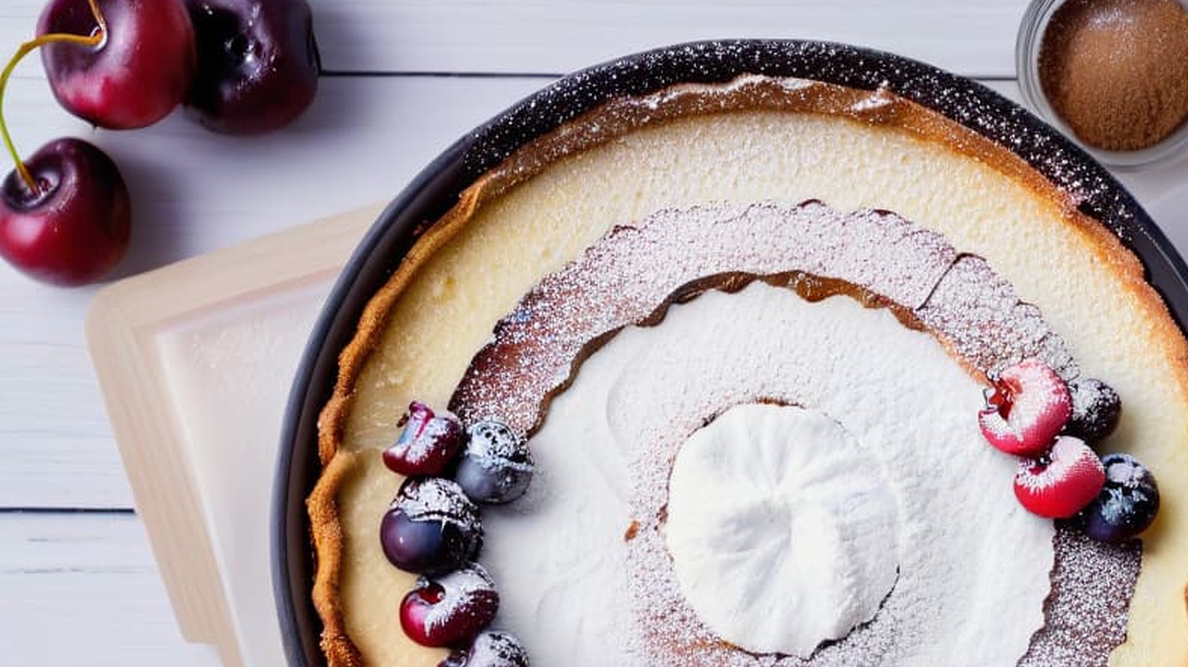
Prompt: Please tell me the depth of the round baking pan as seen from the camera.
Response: That's 17.2 inches.

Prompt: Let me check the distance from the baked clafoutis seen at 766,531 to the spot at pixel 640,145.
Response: About 3.5 inches.

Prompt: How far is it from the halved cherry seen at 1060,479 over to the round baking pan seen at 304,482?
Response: Approximately 6.2 inches.

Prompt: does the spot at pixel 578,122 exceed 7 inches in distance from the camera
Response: yes

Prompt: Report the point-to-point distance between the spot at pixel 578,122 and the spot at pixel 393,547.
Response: The distance is about 3.9 inches.

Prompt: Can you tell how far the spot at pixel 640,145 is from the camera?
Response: 17.7 inches or so.

